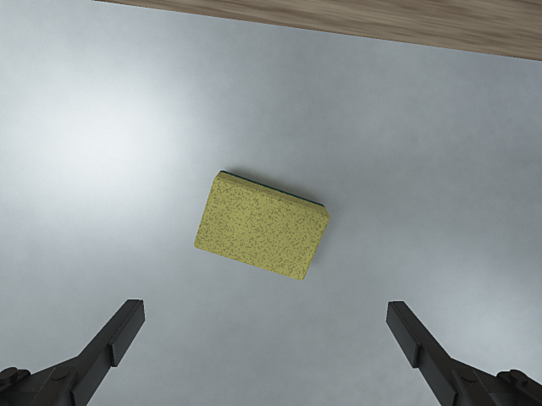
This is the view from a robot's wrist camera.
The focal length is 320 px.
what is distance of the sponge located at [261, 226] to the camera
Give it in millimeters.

Maybe 238mm.

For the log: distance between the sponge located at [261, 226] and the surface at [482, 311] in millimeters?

The distance is about 225mm.

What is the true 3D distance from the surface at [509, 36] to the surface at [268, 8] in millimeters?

Roughly 176mm.

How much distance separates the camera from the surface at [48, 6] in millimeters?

Somewhere near 221mm.

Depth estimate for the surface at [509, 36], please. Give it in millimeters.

The surface at [509, 36] sits about 231mm away.

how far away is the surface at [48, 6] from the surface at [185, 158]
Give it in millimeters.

Roughly 137mm.

